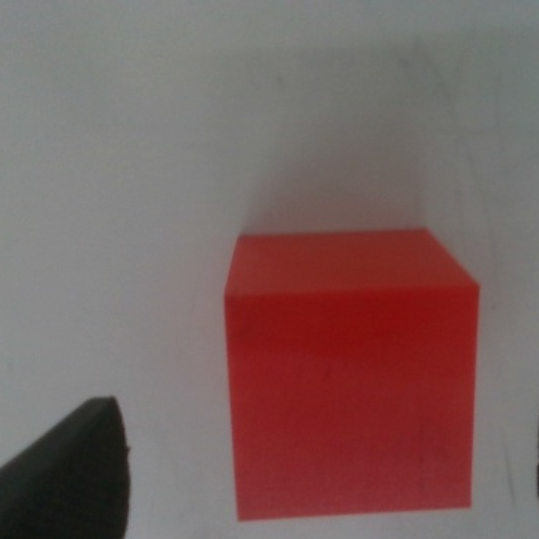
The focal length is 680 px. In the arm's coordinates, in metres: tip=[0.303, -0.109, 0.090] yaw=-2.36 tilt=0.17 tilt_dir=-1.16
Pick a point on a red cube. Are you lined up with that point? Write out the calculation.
Red cube: pixel (348, 376)
Going straight down, the gripper lands at: (340, 408)
Error right in the image ≈ 0.002 m
Error up in the image ≈ 0.006 m
Image right, in the arm's axes = (cos(yaw), sin(yaw)) = (cos(-2.36), sin(-2.36)) = (-0.710, -0.704)
Image up, in the arm's axes = (-sin(yaw), cos(yaw)) = (0.704, -0.710)
Move = error right * image right + error up * image up = 0.002 * (-0.710, -0.704) + 0.006 * (0.704, -0.710) = (0.003, -0.006) m
Target = tip + move = (0.303, -0.109) + (0.003, -0.006) = (0.306, -0.115) m
Length of the move = sqrt(0.003^2 + (-0.006)^2) = 0.007 m
Lined up (within 0.02 m)? 0.007 < 0.02, so yes
